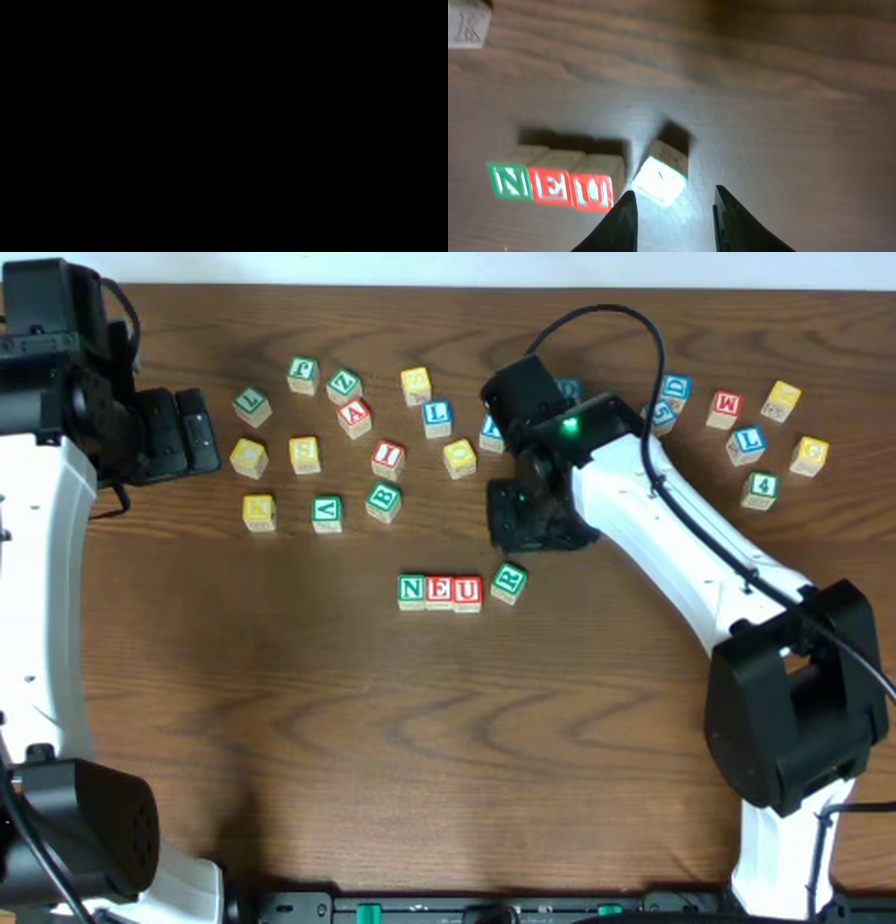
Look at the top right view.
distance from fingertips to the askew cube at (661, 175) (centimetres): 4.8
